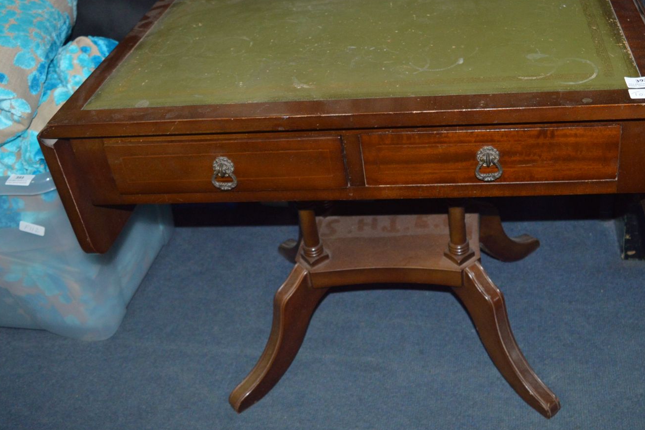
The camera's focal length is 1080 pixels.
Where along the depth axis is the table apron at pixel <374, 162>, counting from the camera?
It's roughly 1.37 m from the lens.
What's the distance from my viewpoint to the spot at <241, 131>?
The camera is 1.34 m from the spot at <241, 131>.
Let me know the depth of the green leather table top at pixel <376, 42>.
It's roughly 1.47 m from the lens.
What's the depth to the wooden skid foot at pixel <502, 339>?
1.64 m from the camera.
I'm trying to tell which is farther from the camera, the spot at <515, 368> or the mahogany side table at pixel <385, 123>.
The spot at <515, 368> is more distant.
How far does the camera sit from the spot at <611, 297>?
I'd say 1.82 m.
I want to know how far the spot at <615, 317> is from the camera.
Approximately 1.78 m.
